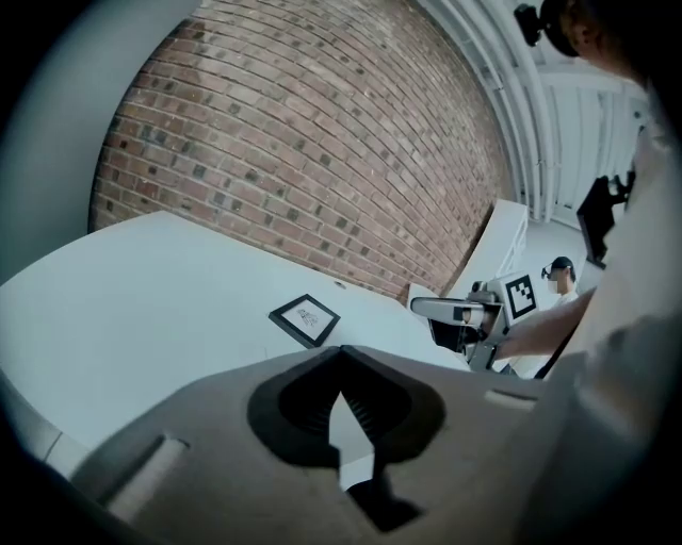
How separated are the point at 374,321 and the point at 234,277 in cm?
44.1

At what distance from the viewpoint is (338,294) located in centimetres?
58.3

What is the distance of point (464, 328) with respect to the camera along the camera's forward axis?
217mm

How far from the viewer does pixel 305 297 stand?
1.349ft

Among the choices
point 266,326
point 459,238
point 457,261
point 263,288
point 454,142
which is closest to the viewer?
point 266,326

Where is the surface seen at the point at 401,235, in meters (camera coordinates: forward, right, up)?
(0.815, 0.321, 0.184)

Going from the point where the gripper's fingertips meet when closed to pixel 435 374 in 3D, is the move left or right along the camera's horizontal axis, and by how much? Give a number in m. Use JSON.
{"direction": "right", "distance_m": 0.032}

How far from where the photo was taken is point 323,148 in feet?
1.636

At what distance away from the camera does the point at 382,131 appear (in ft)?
1.762

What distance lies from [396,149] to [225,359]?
0.877 m

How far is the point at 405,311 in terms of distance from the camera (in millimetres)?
875

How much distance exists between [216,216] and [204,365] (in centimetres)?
51.0

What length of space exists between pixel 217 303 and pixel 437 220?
109.4cm

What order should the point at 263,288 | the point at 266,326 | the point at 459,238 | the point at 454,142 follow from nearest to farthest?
the point at 266,326
the point at 263,288
the point at 454,142
the point at 459,238

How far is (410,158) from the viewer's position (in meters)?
0.637

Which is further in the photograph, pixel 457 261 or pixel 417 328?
pixel 457 261

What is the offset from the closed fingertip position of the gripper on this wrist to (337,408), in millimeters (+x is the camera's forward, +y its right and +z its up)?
(80, -13, -145)

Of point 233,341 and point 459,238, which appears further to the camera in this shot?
point 459,238

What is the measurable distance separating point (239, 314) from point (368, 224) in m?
0.620

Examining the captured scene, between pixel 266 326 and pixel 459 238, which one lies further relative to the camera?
pixel 459 238

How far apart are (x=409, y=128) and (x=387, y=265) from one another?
0.702 meters

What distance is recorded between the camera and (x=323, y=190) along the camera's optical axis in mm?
569

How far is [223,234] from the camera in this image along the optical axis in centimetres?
48.9

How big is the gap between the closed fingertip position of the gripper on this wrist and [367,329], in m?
0.373

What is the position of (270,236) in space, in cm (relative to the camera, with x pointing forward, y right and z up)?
(56.8, -26.4, 12.5)

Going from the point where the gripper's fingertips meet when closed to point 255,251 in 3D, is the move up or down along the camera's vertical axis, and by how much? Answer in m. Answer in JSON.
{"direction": "up", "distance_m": 0.118}

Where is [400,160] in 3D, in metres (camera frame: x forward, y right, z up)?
(0.624, 0.270, 0.502)
